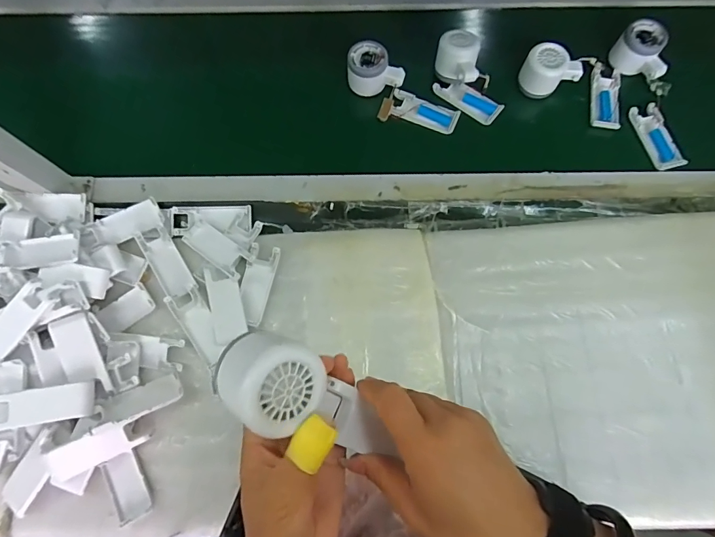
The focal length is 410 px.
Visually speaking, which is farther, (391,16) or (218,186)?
(391,16)

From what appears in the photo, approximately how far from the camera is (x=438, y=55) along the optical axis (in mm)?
601

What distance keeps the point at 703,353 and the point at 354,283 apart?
444 millimetres

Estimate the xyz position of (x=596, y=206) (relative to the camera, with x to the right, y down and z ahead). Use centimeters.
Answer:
(33.0, -8.5, 56.3)

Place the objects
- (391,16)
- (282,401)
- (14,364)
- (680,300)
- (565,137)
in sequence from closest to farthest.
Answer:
(282,401), (14,364), (680,300), (565,137), (391,16)

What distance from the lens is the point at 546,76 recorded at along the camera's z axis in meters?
0.586

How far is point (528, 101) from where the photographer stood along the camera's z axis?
0.642 m

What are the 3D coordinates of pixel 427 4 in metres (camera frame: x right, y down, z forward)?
(0.119, -0.448, 0.693)

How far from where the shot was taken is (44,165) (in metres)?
0.532

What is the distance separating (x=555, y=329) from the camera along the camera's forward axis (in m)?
0.522

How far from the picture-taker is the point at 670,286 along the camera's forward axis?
0.516 meters

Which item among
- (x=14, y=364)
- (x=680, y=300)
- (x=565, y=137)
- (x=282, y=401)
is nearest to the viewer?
(x=282, y=401)

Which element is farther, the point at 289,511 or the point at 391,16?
the point at 391,16

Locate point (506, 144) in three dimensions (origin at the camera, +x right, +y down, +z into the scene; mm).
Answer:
(237, -197, 650)

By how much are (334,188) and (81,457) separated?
440 millimetres

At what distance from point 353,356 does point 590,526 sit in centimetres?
30.7

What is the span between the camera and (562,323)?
523 millimetres

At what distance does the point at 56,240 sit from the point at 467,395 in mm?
539

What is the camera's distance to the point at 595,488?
1.540 feet

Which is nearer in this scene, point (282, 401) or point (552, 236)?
point (282, 401)

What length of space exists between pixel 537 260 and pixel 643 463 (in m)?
0.266

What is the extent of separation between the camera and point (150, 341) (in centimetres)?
50.6

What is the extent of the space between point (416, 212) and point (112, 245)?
1.325 ft
